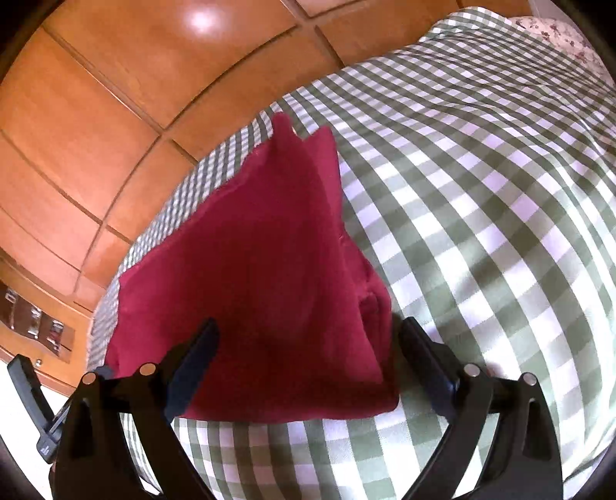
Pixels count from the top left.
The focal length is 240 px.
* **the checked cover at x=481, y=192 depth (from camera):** 118 mm.
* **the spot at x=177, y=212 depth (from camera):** 428 mm.
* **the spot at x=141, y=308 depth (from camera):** 274 mm.
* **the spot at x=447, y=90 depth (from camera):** 196 mm.
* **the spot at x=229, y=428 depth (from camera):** 137 mm.
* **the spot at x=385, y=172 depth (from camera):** 173 mm.
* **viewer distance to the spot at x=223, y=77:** 356 mm.
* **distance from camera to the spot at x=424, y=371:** 82 mm.
